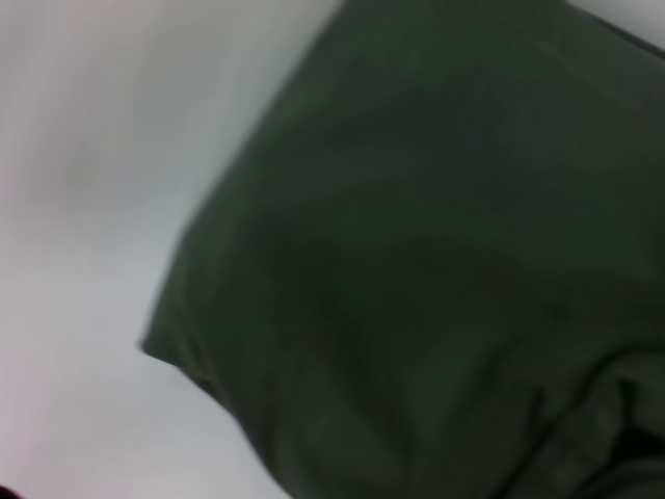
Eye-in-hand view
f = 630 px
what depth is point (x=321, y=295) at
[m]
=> 0.307 m
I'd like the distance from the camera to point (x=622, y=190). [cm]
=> 26.1 cm
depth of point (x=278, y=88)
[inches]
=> 12.7 in
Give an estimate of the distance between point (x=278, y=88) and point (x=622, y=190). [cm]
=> 16.9 cm
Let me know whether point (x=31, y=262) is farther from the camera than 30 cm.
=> yes
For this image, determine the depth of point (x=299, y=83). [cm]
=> 31.7 cm
